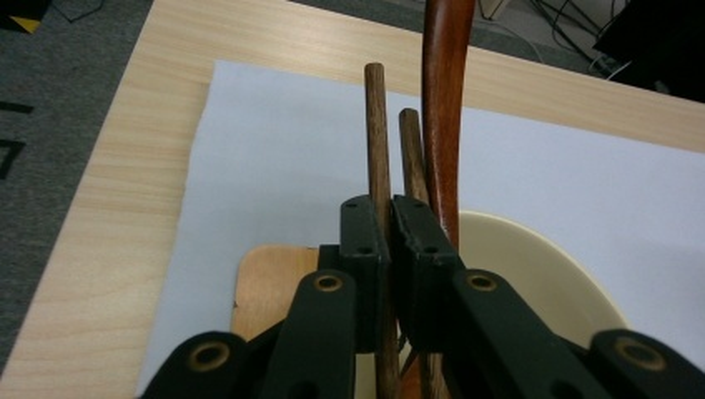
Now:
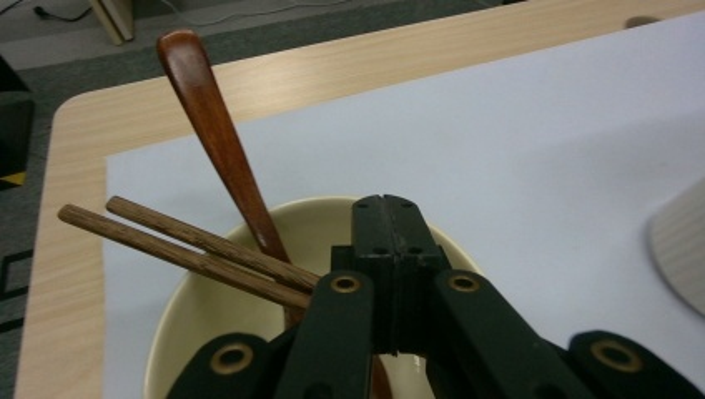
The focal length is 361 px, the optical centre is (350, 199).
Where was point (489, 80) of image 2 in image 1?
[605, 152]
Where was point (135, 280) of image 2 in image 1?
[216, 207]
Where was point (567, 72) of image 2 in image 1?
[676, 176]
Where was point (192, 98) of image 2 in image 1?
[443, 58]
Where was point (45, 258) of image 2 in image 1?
[112, 139]
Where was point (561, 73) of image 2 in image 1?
[669, 175]
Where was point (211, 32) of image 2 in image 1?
out of view
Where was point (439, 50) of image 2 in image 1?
[557, 100]
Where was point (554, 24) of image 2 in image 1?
[663, 122]
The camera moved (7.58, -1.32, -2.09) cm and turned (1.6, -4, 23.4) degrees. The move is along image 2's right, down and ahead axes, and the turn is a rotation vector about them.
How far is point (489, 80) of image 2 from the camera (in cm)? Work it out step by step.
In image 1: (605, 152)
Lens distortion: small
Corrected for the turn = (605, 152) rotated by (-1.6, 4, -23.4) degrees = (602, 53)
Shift in x = 602 - 489 = 113 px
Pixels from centre = 602 - 350 = 252 px
Depth = (focal length * move right - pixels from centre * move ahead) / shift = (361 * 7.58 - 252 * (-2.09)) / 113 = (2736.38 - (-526.68)) / 113 = 3263.06 / 113 = 28.9 cm
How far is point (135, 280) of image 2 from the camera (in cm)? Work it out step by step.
In image 1: (216, 207)
Lens distortion: small
Corrected for the turn = (216, 207) rotated by (-1.6, 4, -23.4) degrees = (259, 263)
Shift in x = 259 - 135 = 124 px
Pixels from centre = 259 - 350 = -91 px
Depth = (focal length * move right - pixels from centre * move ahead) / shift = (361 * 7.58 - (-91) * (-2.09)) / 124 = (2736.38 - 190.19) / 124 = 2546.19 / 124 = 20.5 cm
